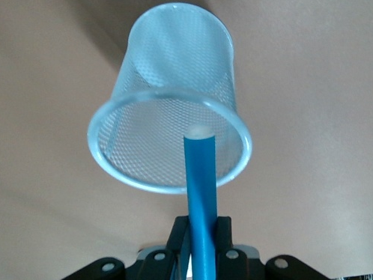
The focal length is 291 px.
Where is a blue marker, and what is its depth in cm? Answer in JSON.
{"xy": [202, 200], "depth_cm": 13.7}
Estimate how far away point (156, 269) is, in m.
0.108
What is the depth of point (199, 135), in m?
0.132
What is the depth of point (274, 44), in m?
0.218
